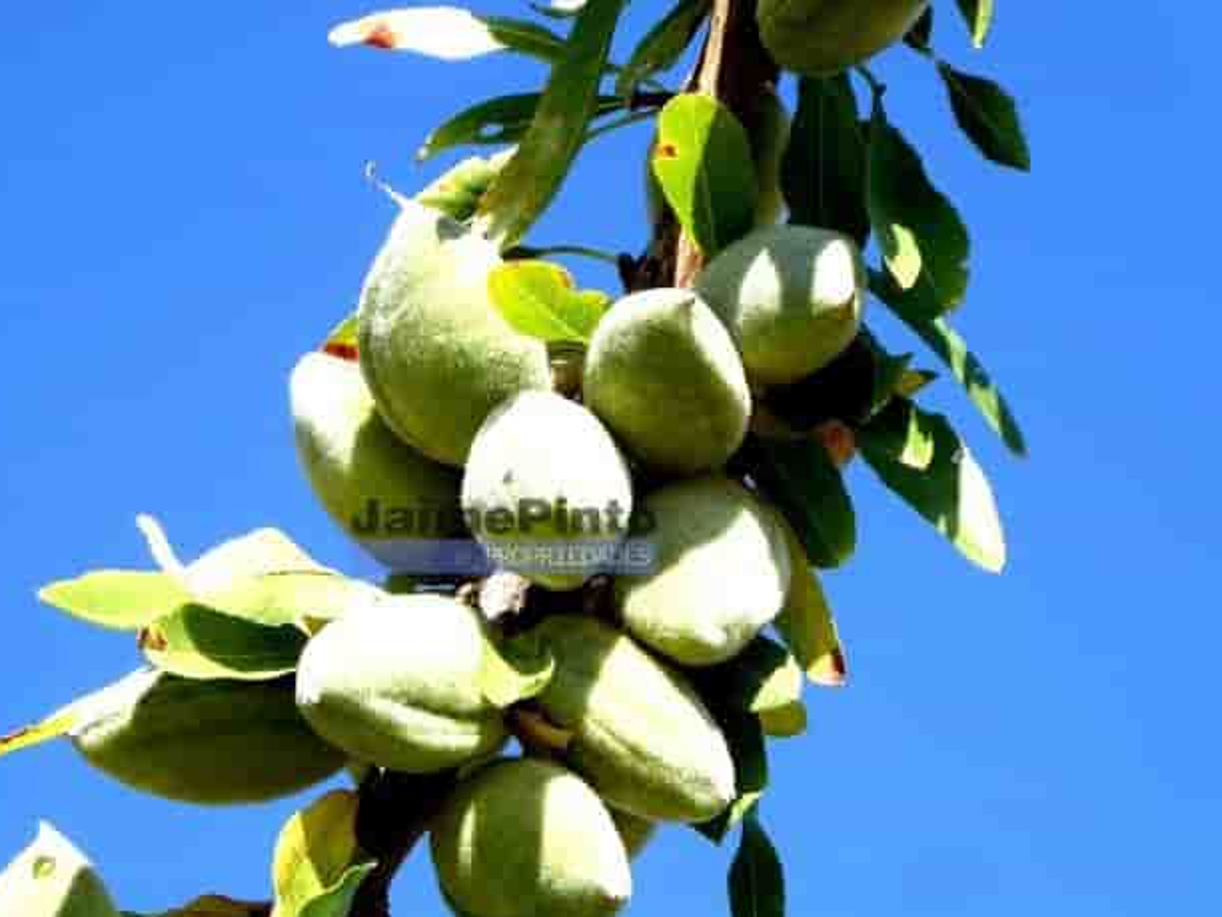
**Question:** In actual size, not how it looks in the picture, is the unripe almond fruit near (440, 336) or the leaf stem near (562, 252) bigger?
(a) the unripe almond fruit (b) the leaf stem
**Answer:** a

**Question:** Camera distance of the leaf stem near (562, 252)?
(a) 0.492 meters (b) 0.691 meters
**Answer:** a

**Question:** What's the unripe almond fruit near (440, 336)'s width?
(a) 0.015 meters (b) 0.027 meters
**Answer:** b

